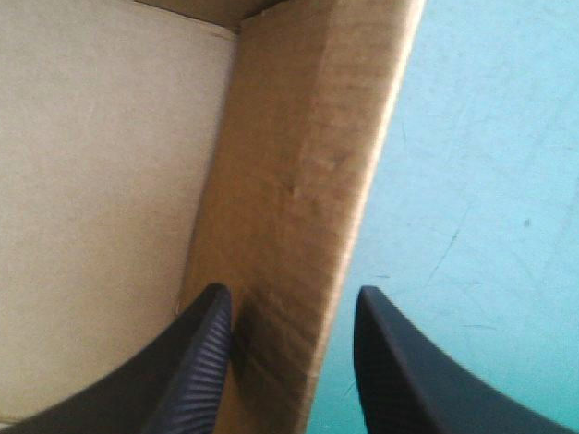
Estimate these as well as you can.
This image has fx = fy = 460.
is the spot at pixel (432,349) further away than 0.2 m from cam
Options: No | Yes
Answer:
No
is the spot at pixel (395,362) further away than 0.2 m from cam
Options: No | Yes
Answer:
No
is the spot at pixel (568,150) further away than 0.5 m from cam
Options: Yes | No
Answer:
No
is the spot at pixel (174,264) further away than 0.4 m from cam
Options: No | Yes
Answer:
No
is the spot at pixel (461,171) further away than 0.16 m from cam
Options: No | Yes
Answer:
Yes
